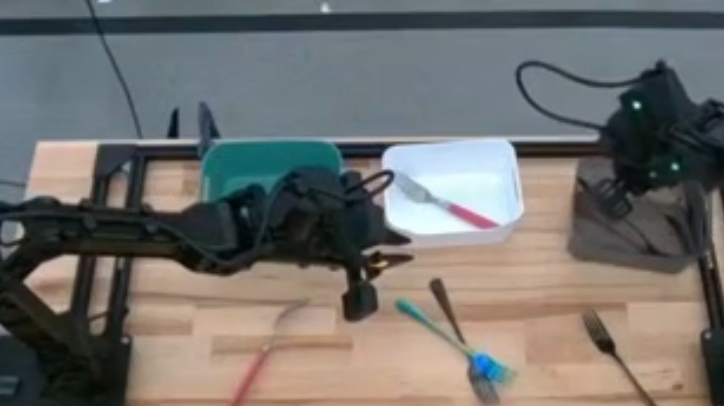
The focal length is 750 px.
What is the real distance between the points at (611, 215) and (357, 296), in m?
0.346
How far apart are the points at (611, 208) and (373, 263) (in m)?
0.315
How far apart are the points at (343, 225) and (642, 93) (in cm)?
37.4
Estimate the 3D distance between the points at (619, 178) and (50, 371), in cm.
74.4
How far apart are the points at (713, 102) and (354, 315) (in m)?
0.477
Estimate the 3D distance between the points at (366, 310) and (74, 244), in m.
0.320
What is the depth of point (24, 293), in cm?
79.8
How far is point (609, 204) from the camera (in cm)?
96.0
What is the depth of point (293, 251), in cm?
85.4
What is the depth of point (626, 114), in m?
0.946
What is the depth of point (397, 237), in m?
0.952
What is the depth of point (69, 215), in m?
0.706
